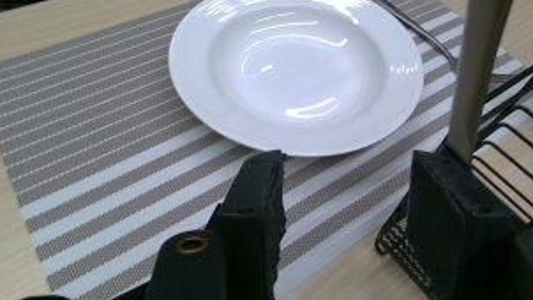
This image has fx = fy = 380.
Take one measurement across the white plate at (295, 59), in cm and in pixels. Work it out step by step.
Actual span ≈ 20.6 cm
Opposite edges: (170, 67), (422, 67)
Span in pixels = 422 − 170 = 252 px
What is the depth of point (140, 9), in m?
0.382
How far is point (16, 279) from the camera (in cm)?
23.4
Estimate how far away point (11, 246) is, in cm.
24.4
